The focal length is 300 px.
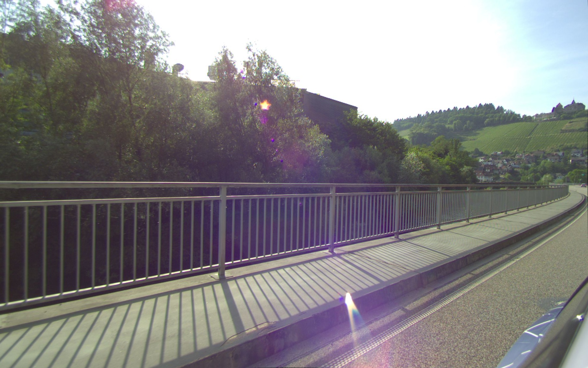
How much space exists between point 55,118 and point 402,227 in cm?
1966

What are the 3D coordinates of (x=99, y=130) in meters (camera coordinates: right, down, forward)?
(-10.73, -2.71, 17.12)

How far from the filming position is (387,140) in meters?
51.8

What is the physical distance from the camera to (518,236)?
7952mm

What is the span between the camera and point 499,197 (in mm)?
12016

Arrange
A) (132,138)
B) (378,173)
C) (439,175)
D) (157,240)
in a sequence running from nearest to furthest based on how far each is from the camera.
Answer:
1. (132,138)
2. (157,240)
3. (378,173)
4. (439,175)

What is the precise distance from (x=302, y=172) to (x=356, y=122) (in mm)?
20796

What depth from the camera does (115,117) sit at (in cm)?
1874

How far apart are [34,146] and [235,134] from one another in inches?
493

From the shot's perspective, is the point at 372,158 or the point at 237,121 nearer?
the point at 237,121

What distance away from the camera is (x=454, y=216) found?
895cm

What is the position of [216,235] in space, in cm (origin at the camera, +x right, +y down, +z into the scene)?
(-534, 386, 2200)

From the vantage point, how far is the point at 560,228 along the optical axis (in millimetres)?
9959

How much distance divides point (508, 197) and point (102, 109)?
19.6 m

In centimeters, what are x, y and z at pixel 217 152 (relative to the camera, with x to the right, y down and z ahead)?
(-531, -199, 2214)

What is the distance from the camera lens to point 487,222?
9.75 meters

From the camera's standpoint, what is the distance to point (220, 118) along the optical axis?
22246mm

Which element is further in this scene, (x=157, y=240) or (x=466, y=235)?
(x=157, y=240)

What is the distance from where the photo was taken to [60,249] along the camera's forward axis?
19687 millimetres

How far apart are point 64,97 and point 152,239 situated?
10.0 m

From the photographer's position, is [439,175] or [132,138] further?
[439,175]

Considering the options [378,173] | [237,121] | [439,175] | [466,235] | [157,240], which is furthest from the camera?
[439,175]

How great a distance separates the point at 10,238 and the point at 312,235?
850 inches
